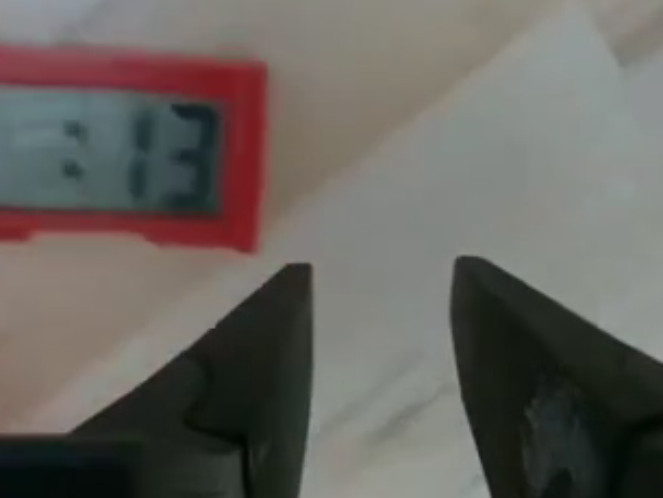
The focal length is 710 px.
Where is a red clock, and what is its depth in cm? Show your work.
Pixel: (61, 138)
Edge pixels: (75, 229), (79, 46)
Size in pixels = sqrt((79 - 75)^2 + (229 - 46)^2) = 183 px
Actual size: about 3.4 cm
Distance from the camera = focal length * actual size / size in pixels = 710 * 3.4 / 183 = 13.2 cm
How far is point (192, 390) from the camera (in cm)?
6.5
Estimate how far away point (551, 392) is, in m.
0.070
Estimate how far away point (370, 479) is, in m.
0.162
